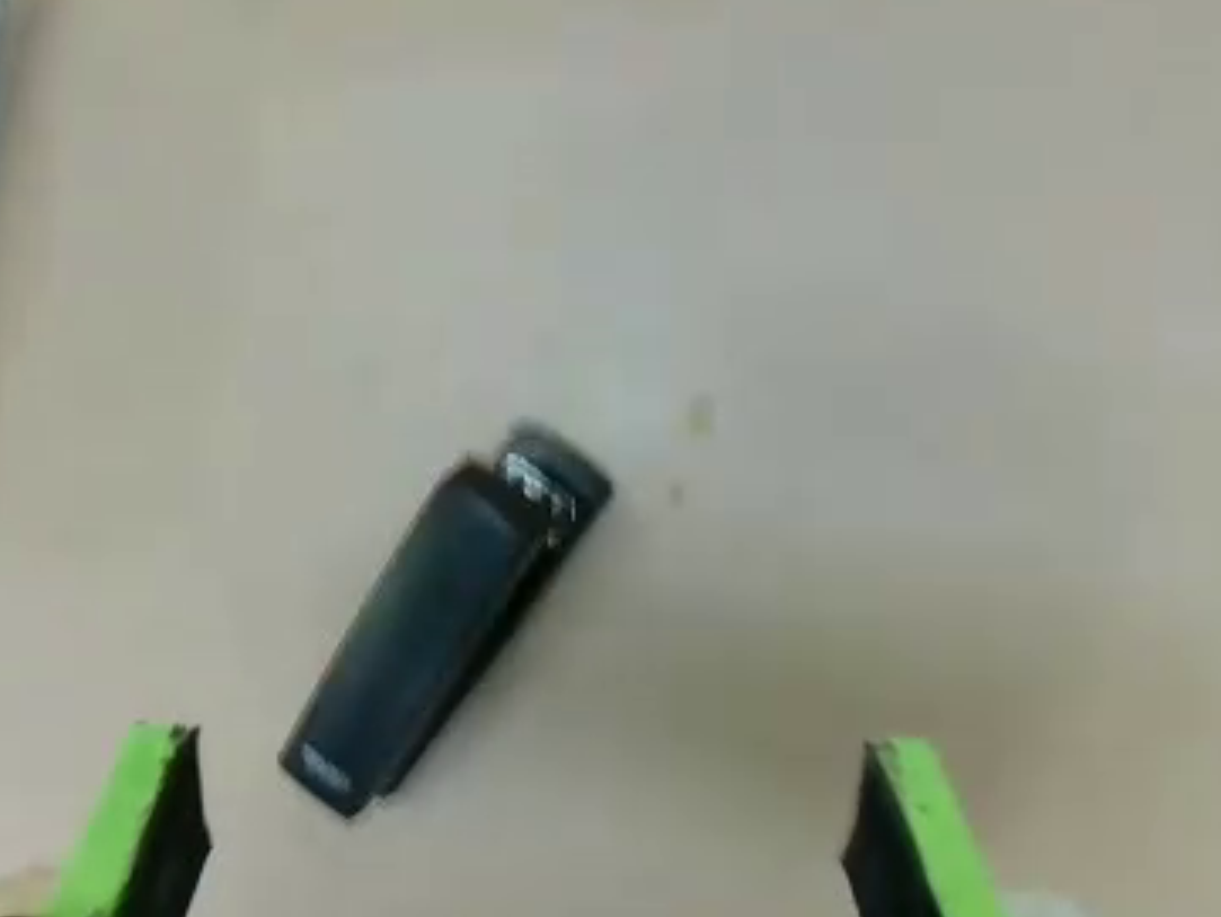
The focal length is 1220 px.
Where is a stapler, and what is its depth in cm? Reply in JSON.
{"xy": [444, 620], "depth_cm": 29.2}
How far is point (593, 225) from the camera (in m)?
0.337
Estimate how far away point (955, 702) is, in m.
0.308
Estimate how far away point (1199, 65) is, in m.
0.286
